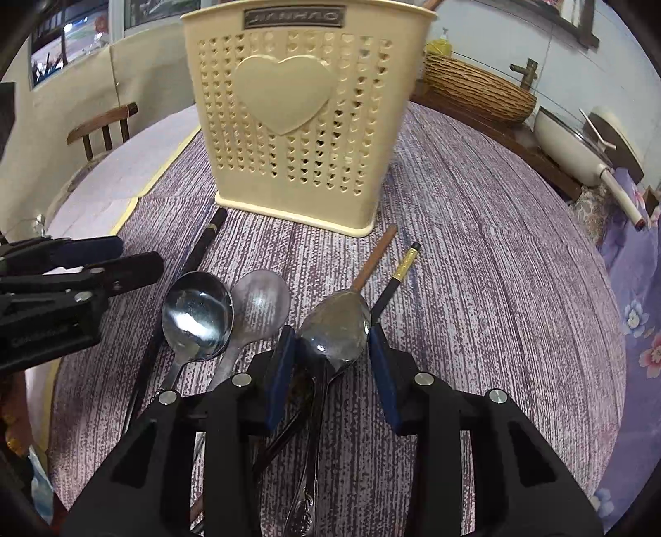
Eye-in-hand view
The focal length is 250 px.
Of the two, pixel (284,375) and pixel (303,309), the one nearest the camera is pixel (284,375).
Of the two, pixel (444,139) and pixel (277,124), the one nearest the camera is pixel (277,124).
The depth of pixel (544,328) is 14.8 centimeters.
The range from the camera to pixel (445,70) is 48.8 centimeters.
